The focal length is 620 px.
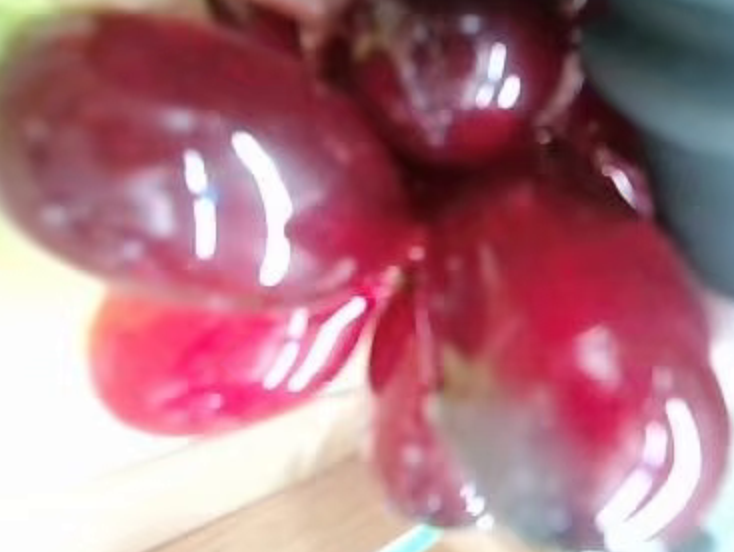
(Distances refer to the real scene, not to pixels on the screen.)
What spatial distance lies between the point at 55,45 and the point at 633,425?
0.072 metres

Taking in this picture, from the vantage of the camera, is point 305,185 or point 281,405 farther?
point 281,405

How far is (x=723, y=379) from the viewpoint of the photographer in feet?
0.255

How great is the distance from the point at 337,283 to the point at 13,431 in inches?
5.42

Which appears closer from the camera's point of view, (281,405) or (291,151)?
(291,151)

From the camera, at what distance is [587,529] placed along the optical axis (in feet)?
0.205

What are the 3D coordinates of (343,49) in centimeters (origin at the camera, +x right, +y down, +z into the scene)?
(-0.2, -2.5, 6.9)

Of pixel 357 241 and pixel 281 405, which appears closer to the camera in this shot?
pixel 357 241

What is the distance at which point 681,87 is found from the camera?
5.5 cm

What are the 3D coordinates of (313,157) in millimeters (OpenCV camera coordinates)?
(-5, -12, 63)

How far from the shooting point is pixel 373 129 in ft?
0.227

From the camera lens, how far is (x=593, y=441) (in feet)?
0.196

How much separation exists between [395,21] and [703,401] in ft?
0.168

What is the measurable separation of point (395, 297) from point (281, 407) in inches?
1.05

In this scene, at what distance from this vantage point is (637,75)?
5.9 centimetres

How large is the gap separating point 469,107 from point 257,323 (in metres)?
0.046

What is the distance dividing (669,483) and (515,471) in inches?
0.62

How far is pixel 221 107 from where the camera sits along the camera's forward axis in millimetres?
59

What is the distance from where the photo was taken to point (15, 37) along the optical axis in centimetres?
7.7

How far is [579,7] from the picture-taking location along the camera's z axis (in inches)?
2.62

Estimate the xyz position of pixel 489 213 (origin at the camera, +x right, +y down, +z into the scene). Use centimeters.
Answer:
(1.3, -0.7, 6.8)
